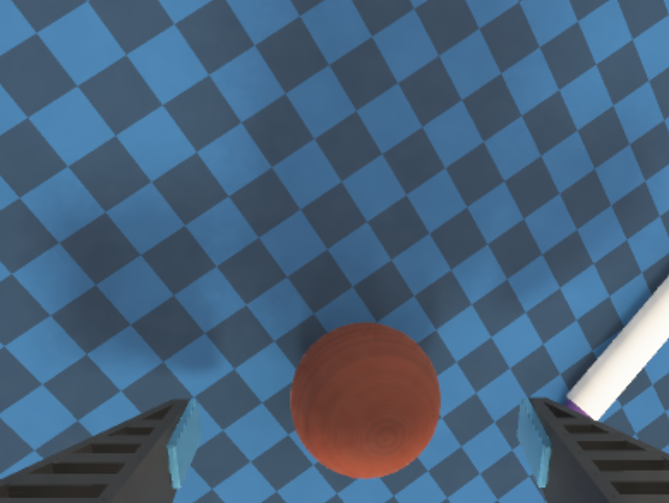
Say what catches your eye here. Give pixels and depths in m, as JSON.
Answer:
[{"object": "ball", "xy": [366, 400], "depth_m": 0.126}]

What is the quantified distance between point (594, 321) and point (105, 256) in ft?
0.49

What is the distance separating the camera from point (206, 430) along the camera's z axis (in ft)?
0.52

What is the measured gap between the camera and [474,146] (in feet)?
0.51

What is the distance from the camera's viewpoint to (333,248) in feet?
0.51

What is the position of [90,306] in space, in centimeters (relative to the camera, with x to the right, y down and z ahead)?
(-6.3, 1.4, 14.6)

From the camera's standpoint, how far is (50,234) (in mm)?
140

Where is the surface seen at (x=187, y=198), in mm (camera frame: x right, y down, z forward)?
(-37, -14, 144)

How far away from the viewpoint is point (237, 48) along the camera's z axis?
13.8cm

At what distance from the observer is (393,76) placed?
147 mm

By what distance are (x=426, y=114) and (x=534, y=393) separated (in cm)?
9.8

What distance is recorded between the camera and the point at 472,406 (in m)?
0.17

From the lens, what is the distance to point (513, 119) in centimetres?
15.6
